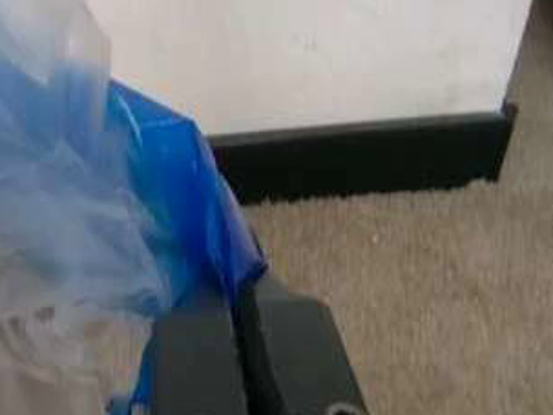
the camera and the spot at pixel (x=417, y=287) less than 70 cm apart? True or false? true
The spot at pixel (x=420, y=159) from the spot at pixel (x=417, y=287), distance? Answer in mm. 100 mm
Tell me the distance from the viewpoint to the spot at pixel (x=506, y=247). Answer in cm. 50.2 cm
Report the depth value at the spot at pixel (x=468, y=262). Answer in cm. 48.4 cm
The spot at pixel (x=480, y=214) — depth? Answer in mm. 527 mm
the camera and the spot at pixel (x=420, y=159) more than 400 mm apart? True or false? true
